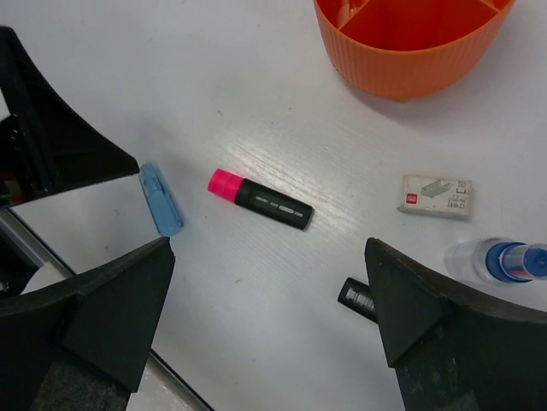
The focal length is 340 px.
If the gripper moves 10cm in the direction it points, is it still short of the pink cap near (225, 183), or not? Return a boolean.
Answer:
True
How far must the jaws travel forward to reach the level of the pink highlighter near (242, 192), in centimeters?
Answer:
I'd say 13.3cm.
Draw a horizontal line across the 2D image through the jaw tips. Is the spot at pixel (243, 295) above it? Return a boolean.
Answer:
False.
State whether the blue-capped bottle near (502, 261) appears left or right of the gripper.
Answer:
Should be right.
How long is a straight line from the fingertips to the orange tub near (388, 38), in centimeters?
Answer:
22.0cm.
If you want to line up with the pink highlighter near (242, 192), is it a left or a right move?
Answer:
The pink highlighter near (242, 192)? left.
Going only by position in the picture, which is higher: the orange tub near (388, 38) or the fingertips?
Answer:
In the picture, the orange tub near (388, 38) appears higher than the fingertips.
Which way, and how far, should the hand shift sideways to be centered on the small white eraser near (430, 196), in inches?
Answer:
Roughly 5.1in to the right for the small white eraser near (430, 196).
